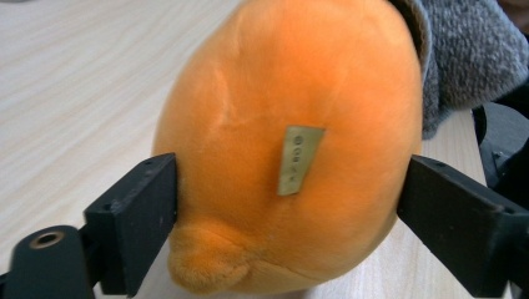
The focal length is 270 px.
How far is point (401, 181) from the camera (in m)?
0.088
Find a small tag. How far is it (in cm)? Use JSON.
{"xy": [297, 161], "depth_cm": 7.5}
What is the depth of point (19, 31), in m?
0.263
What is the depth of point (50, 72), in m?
0.230
